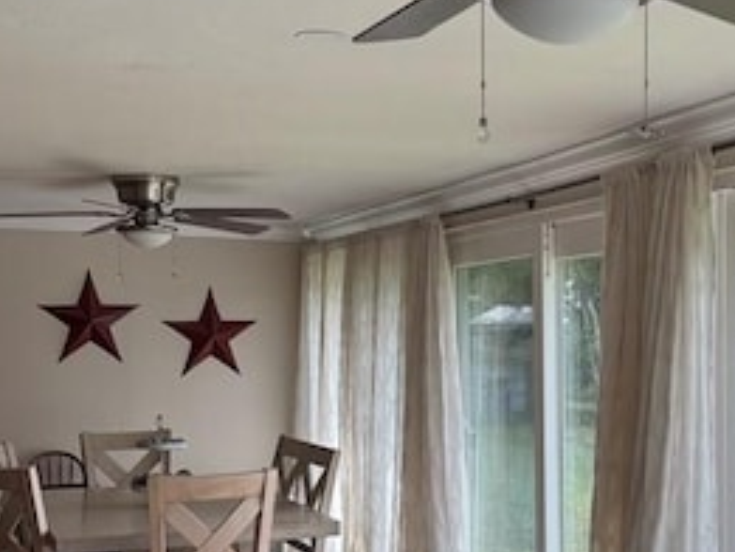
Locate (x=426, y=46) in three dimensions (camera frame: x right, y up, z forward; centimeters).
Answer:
(15, 57, 315)

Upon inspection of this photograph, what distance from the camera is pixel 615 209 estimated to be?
164 inches

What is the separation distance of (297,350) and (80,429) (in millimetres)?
1413

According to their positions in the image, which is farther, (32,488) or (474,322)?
(474,322)

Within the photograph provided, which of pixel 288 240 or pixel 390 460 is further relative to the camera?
pixel 288 240

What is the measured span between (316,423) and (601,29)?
6164 mm

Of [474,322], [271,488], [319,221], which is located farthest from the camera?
[319,221]

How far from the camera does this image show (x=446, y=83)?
3.59 metres

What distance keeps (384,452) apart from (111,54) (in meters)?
3.74

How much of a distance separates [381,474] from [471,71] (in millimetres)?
3589

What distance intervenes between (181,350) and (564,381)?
3522mm

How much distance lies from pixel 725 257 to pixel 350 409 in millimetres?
3515

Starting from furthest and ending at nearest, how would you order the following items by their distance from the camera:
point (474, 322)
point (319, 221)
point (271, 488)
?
point (319, 221), point (474, 322), point (271, 488)

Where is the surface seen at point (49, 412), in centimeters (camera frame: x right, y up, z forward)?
(-189, -83, 767)

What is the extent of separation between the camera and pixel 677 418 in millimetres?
3696

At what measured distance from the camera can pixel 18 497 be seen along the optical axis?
15.9ft

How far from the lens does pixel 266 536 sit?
185 inches

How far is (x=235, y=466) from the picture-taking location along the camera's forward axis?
805 cm

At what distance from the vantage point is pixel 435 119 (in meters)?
4.18

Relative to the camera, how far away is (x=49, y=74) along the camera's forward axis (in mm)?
3517

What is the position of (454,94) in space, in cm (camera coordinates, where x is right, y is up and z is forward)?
(27, 54, 374)

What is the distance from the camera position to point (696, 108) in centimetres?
376

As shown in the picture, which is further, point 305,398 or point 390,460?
point 305,398
